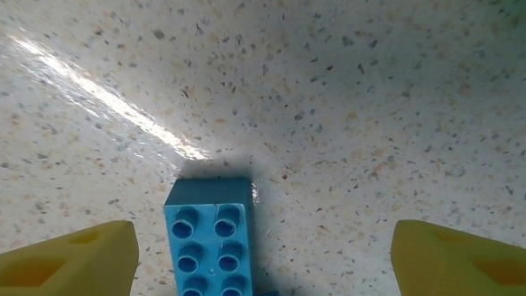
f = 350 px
Need to know: does aligning with the blue lego at (210, 247) require a leftward move of the jaws?
A: No
B: Yes
Answer: B
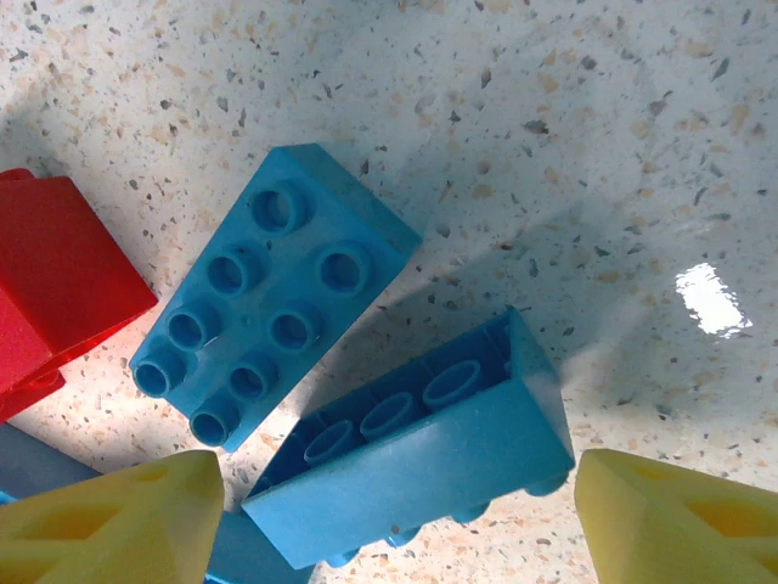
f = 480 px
Need to know: does aligning with the red brick at (55, 286) require a leftward move of the jaws?
A: No
B: Yes
Answer: B
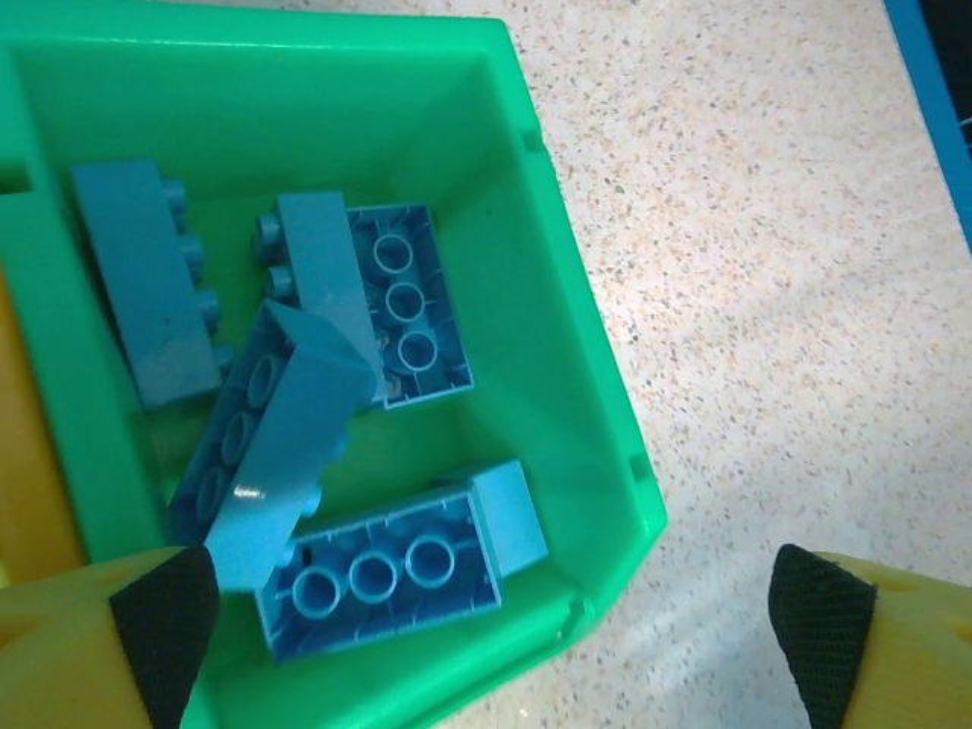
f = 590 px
Need to know: does aligning with the green bin at (583, 351) require a leftward move of the jaws?
A: No
B: Yes
Answer: A
